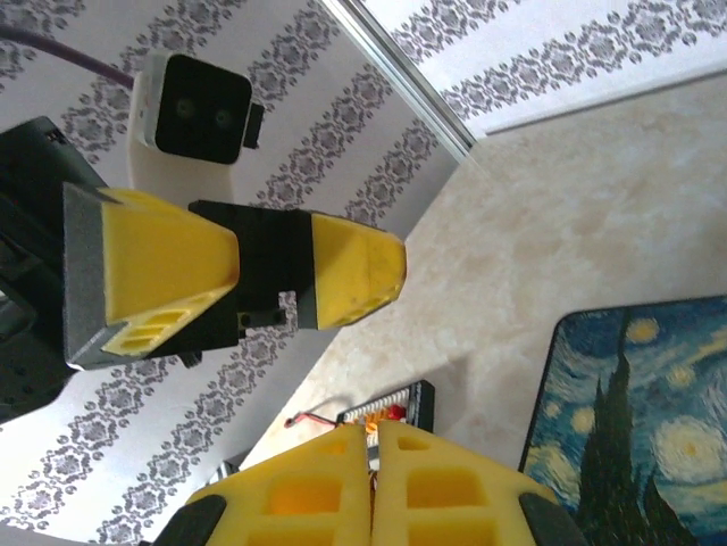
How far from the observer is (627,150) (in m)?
0.500

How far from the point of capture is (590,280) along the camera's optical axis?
16.79 inches

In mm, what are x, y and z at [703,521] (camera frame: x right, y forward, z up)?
(144, 187, -103)

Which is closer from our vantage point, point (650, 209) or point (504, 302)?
point (650, 209)

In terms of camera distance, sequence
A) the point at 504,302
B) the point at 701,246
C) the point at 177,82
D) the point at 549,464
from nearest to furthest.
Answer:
the point at 177,82 → the point at 549,464 → the point at 701,246 → the point at 504,302

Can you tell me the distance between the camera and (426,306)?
1.990 ft

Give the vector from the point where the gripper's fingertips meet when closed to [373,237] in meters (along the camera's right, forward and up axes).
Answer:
(0.004, 0.106, 0.053)

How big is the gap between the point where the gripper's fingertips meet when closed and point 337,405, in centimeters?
53.7

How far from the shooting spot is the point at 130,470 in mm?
700

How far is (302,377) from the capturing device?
0.804 meters

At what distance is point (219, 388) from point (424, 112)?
615 mm

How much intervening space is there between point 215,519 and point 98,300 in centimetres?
8.4

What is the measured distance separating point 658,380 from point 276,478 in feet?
0.785

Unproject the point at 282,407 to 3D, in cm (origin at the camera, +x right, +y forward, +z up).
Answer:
(-14.5, 79.4, -23.1)

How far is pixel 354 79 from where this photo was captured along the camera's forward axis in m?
0.783

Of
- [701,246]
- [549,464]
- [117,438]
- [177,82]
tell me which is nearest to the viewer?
[177,82]

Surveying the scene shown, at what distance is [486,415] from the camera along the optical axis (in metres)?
0.415

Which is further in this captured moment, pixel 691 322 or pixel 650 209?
pixel 650 209

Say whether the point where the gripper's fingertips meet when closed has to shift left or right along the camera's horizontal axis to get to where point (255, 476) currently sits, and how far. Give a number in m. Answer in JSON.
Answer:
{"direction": "left", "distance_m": 0.018}

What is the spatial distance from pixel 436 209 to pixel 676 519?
2.017 ft

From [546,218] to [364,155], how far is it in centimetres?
38.3

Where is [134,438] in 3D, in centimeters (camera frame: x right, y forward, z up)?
(-36.1, 69.7, -25.3)

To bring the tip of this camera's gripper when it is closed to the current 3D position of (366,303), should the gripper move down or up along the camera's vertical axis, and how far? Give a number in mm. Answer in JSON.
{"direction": "up", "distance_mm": 24}

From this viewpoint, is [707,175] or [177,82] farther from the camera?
[707,175]

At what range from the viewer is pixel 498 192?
0.653 meters

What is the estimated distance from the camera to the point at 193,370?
0.725 m

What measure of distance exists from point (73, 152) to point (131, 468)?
62.9 centimetres
